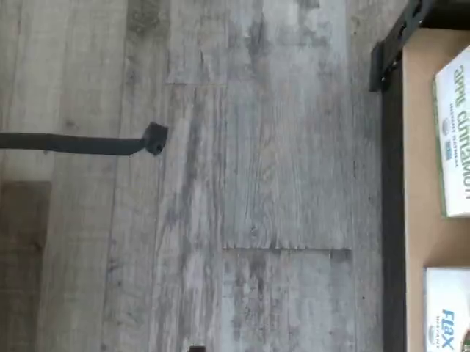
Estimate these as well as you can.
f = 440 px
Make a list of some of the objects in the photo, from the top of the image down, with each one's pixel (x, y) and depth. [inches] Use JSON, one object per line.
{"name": "black metal shelf", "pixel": [385, 77], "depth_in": 17.7}
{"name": "flax oatmeal box", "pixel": [447, 290], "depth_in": 12.7}

